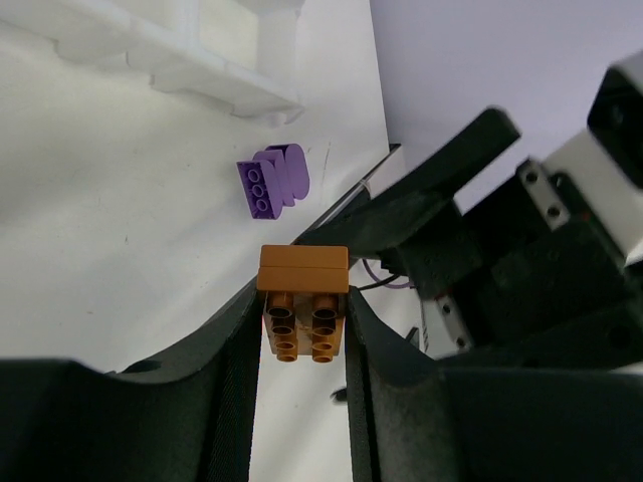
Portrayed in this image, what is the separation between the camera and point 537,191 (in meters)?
0.185

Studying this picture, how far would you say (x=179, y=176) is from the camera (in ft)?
1.101

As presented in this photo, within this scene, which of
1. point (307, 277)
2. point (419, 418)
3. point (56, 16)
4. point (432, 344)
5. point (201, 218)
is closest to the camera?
point (419, 418)

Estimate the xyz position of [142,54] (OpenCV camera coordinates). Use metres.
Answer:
(-0.113, -0.120, 0.248)

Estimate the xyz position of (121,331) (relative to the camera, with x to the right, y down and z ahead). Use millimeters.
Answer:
(-152, 68, 298)

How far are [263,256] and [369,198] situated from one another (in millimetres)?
535

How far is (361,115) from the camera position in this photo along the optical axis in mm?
633

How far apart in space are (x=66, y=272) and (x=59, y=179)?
62 millimetres

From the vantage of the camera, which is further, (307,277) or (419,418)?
(307,277)

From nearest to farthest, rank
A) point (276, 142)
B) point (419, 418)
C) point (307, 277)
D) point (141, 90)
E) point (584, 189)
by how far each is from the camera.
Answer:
1. point (419, 418)
2. point (307, 277)
3. point (584, 189)
4. point (141, 90)
5. point (276, 142)

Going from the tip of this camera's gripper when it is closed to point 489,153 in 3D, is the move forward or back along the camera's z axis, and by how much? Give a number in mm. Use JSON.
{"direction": "forward", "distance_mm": 31}

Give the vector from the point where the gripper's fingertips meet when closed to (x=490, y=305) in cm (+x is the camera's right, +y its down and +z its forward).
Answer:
(9.3, 1.4, 5.1)

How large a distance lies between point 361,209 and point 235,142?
0.237 m

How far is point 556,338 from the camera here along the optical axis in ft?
0.499

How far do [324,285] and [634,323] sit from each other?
0.367 ft

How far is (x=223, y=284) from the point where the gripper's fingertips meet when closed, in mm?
259

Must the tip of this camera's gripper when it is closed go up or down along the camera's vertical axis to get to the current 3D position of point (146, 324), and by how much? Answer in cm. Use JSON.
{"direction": "down", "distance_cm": 4.8}

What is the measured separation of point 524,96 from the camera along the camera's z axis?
24.86 inches

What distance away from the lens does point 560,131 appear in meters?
0.634

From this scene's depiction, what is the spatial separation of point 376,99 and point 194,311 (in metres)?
0.496

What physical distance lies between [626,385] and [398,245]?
0.695ft

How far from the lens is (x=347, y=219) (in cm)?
19.6

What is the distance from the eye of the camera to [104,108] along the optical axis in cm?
27.6

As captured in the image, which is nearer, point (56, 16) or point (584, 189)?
point (584, 189)

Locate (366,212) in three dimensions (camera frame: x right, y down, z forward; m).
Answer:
(0.023, -0.015, 0.195)

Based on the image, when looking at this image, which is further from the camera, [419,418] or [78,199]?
[78,199]

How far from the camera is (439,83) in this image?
683 mm
